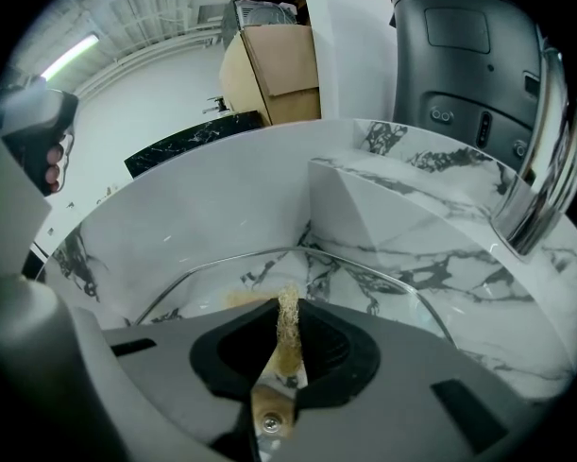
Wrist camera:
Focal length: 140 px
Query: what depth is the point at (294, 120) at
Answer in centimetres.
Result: 44.8
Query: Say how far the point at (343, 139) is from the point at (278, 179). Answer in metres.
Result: 0.100
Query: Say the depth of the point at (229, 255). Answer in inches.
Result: 6.5
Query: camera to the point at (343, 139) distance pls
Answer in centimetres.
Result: 15.5
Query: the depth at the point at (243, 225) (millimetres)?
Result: 153
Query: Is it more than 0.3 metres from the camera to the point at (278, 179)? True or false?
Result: false
